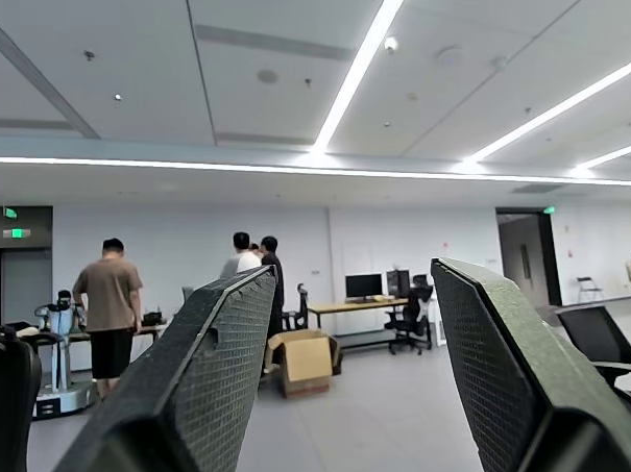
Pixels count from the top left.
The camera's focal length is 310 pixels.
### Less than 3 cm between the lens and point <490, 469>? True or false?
false

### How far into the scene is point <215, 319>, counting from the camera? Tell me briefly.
It's 6.5 cm away.

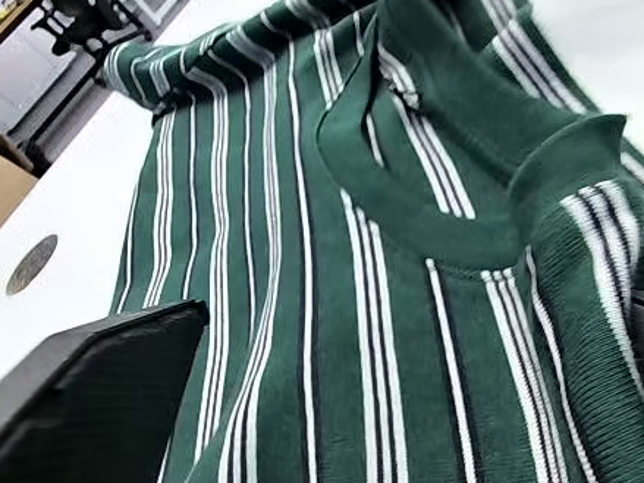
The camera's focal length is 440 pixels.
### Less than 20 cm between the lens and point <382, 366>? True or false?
true

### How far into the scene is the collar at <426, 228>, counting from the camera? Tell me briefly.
It's 14.7 cm away.

